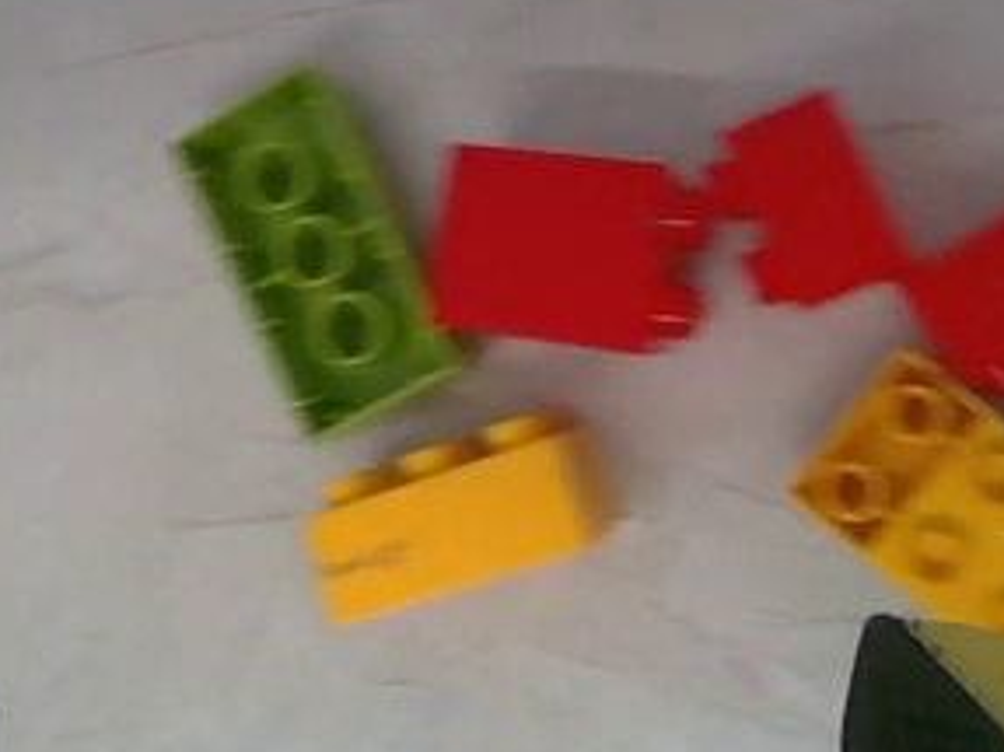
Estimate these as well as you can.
Query: If the image were rotated by four quarter turns, would the green brick near (285, 183) sit on the left or right?
Result: Left
Query: In normalised coordinates running from -1 at the left edge to +1 at the right edge, is the green brick near (285, 183)'s horizontal coordinate positive or negative?
Result: Negative
